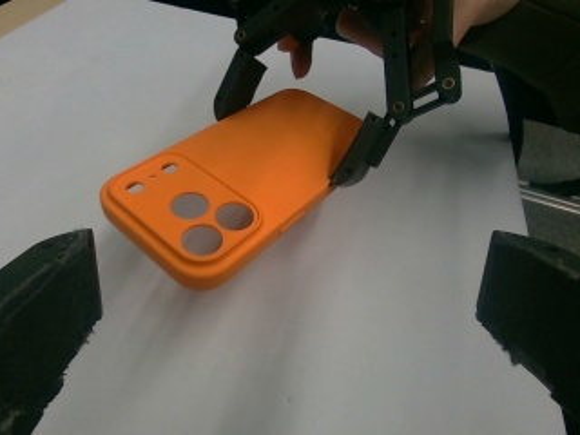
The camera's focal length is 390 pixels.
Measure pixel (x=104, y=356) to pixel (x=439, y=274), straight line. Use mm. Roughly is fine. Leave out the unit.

202

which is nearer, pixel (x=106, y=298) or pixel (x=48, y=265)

pixel (x=48, y=265)

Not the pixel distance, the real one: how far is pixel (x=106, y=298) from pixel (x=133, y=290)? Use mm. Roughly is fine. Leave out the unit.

15

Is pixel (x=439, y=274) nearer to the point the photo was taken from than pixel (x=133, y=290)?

nope

